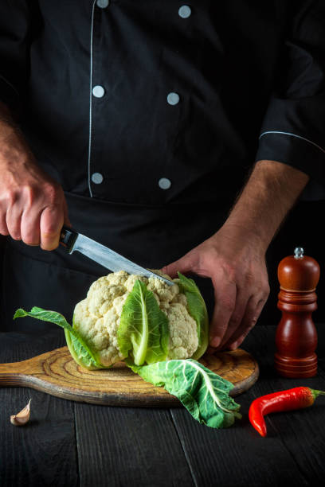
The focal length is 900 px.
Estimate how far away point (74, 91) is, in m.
1.380
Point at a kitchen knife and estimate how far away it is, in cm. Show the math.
Position in the image: (103, 255)
Opposite edges: (60, 235), (171, 285)
Span in pixels = √((171 − 60)² + (285 − 235)²) = 122 px
True span ≈ 16.4 cm
Distance from the camera = focal length × true span / span in pixels = 900 × 16.4 / 122 = 121.0 cm
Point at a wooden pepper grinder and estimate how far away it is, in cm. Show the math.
Position in the image: (296, 315)
Opposite edges: (295, 375), (299, 247)
Span in pixels = √((299 − 295)² + (375 − 247)²) = 128 px
True span ≈ 16.6 cm
Distance from the camera = focal length × true span / span in pixels = 900 × 16.6 / 128 = 116.7 cm
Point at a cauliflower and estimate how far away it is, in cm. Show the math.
Position in the image: (111, 307)
Opposite edges: (75, 310), (196, 323)
Span in pixels = √((196 − 75)² + (323 − 310)²) = 122 px
True span ≈ 15.8 cm
Distance from the camera = focal length × true span / span in pixels = 900 × 15.8 / 122 = 116.6 cm
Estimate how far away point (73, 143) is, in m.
1.405
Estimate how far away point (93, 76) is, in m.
1.348
